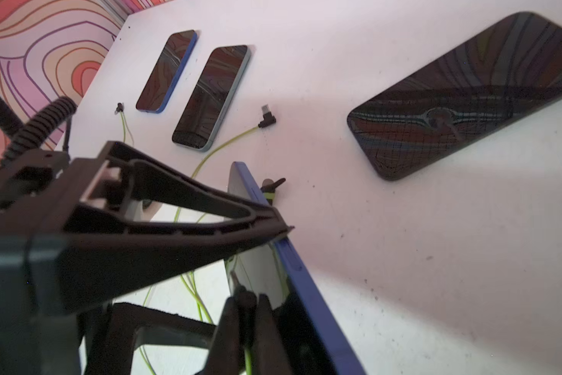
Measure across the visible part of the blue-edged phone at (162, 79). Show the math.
Physical size ~ 15.0 cm
Edge pixels: (147, 111), (187, 30)
Size in pixels = sqrt((187 - 147)**2 + (111 - 30)**2) = 90 px
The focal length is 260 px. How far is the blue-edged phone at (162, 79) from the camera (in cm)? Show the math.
Distance = focal length * physical size / size in pixels = 260 * 15.0 / 90 = 43.3 cm
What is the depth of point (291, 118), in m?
0.278
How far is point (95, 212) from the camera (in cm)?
7.2
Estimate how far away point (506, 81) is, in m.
0.189
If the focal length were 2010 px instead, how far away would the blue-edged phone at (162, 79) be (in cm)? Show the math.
Distance = focal length * physical size / size in pixels = 2010 * 15.0 / 90 = 335.0 cm
